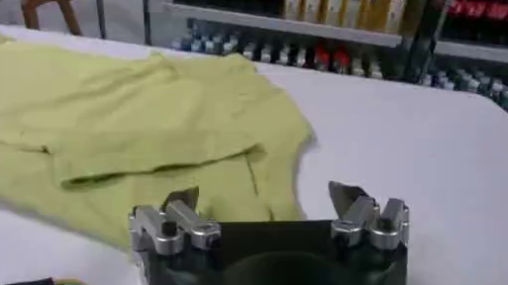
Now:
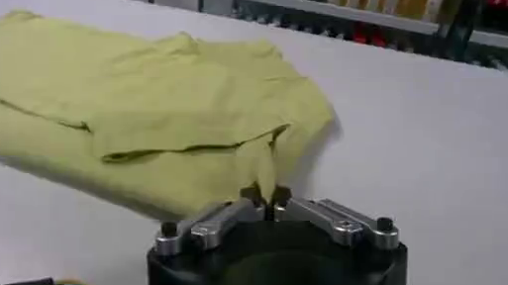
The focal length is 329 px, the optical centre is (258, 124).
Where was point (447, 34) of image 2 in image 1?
[411, 46]
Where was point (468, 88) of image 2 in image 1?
[443, 123]
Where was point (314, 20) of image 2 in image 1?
[273, 37]
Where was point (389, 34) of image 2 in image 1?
[352, 48]
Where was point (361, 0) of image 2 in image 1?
[320, 14]
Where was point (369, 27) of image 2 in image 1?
[331, 42]
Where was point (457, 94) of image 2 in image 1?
[430, 134]
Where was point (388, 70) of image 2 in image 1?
[346, 106]
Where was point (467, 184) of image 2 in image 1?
out of view
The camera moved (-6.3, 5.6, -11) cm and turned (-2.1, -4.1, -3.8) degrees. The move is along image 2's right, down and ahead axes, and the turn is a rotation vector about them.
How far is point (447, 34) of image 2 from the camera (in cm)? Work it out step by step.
Match in image 1: (411, 46)
Lens distortion: small
Corrected for the turn = (411, 46) rotated by (2.1, 4.1, 3.8) degrees = (448, 42)
Parallax in y = 42 − 34 = 8 px, too small to triangulate
Depth by eye ≈ 114.2 cm
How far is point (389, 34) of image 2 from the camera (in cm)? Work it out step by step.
Match in image 1: (352, 48)
Lens distortion: small
Corrected for the turn = (352, 48) rotated by (2.1, 4.1, 3.8) degrees = (384, 41)
Parallax in y = 41 − 34 = 7 px, too small to triangulate
Depth by eye ≈ 143.5 cm
